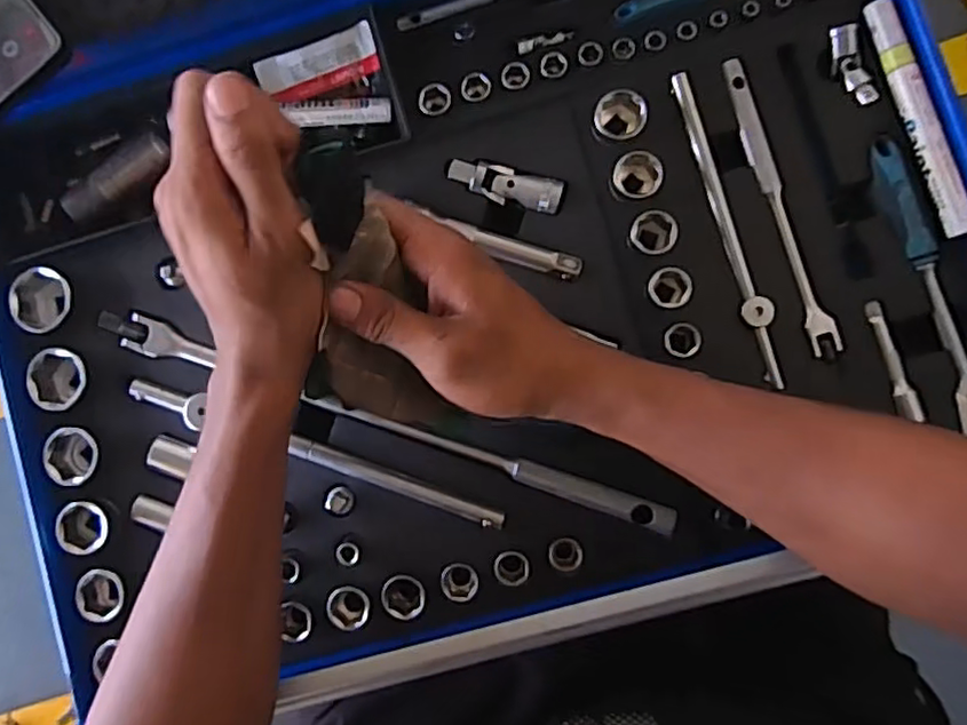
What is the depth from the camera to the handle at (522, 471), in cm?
42.3
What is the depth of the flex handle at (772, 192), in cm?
41.0
